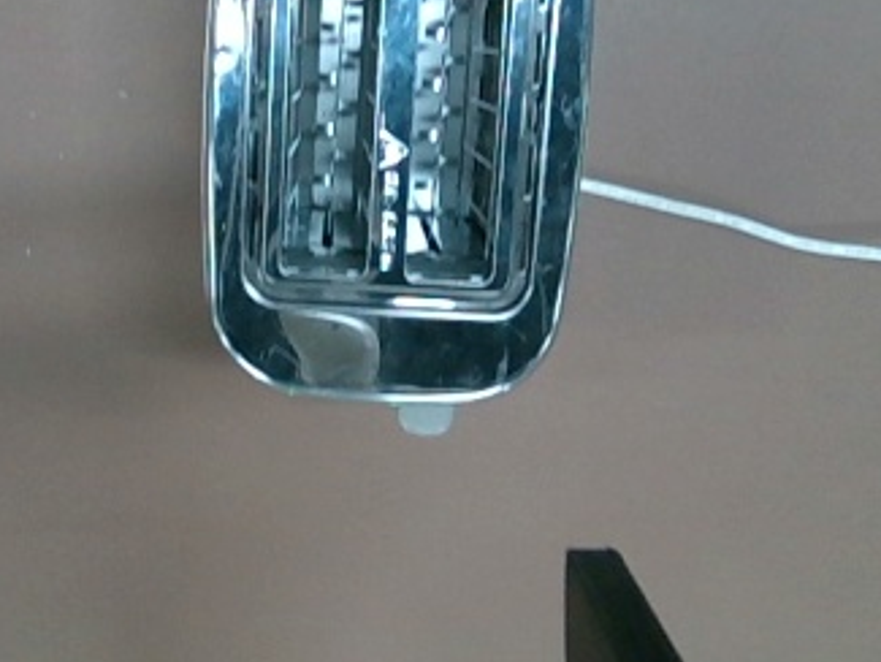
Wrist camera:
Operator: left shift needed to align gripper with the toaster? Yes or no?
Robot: No
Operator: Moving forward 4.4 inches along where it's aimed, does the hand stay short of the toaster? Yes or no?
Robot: Yes
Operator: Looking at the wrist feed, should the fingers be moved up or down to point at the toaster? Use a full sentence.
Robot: In my own camera frame, to point at the toaster I have to go up.
